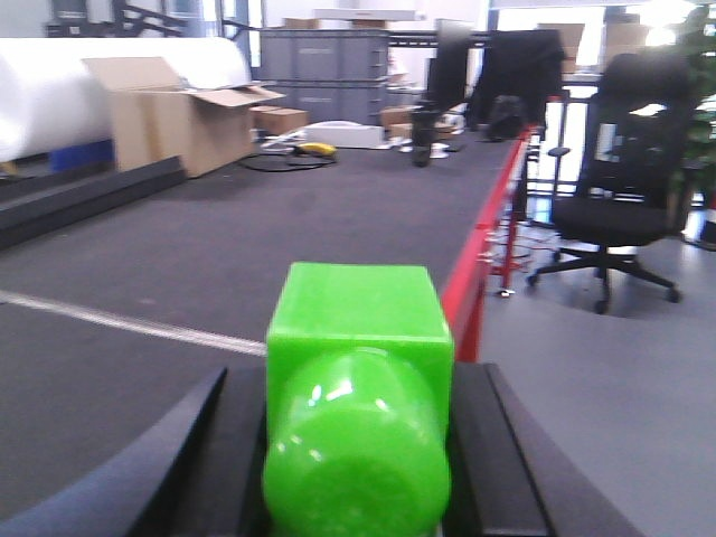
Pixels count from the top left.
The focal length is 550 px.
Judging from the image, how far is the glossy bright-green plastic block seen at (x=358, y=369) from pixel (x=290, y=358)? 0.012 m
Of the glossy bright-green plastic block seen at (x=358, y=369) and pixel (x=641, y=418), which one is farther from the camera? pixel (x=641, y=418)
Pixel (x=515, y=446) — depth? 0.090 m
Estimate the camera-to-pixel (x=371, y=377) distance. 0.091 m
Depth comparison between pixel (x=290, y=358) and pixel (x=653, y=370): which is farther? pixel (x=653, y=370)
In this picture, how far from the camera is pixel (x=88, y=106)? 1.755 m
